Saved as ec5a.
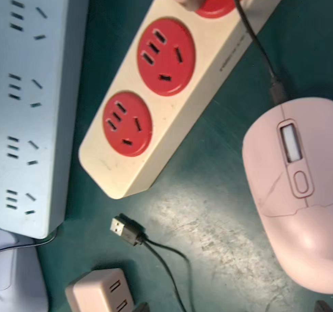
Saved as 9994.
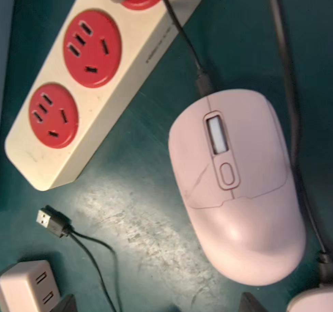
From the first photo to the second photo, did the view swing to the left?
no

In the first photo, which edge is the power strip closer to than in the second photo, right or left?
right

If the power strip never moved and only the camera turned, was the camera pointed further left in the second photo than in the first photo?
no

